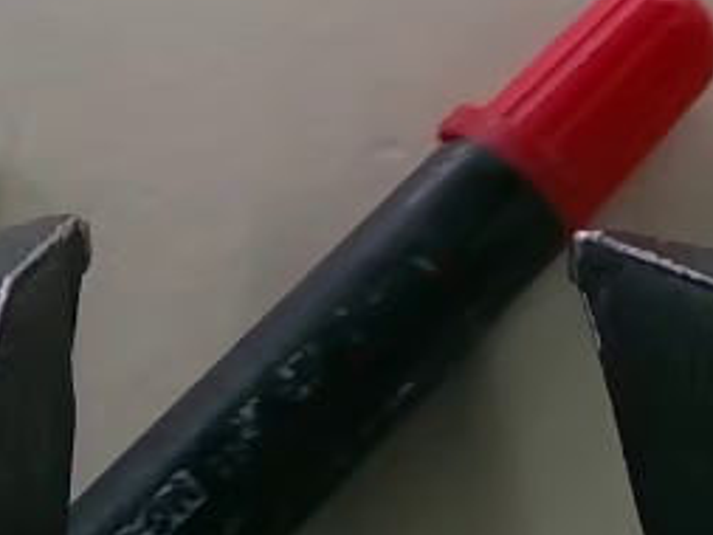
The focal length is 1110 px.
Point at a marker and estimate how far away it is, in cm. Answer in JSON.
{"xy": [246, 457], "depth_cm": 10.6}
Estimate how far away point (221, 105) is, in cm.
13.2
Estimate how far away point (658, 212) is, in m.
0.116
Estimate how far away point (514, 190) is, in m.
0.112
